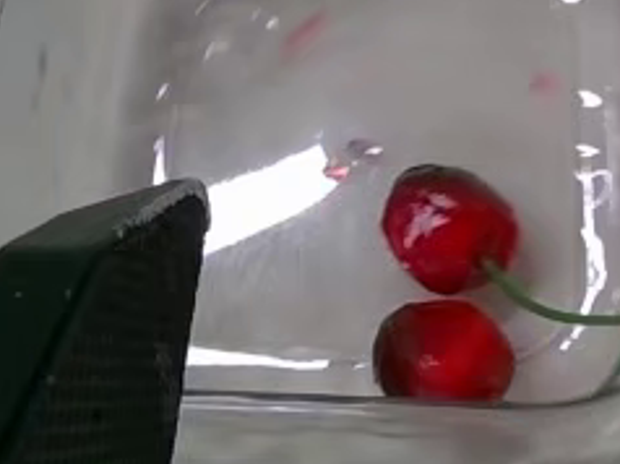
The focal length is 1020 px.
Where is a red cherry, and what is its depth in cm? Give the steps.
Pixel: (441, 348)
Opposite edges: (373, 350), (511, 350)
Apparent size = 511 - 373 = 138 px
Actual size ~ 2.9 cm
Distance = focal length * actual size / apparent size = 1020 * 2.9 / 138 = 21.4 cm
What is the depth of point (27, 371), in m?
0.064
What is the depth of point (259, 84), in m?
0.270
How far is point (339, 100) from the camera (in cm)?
26.7
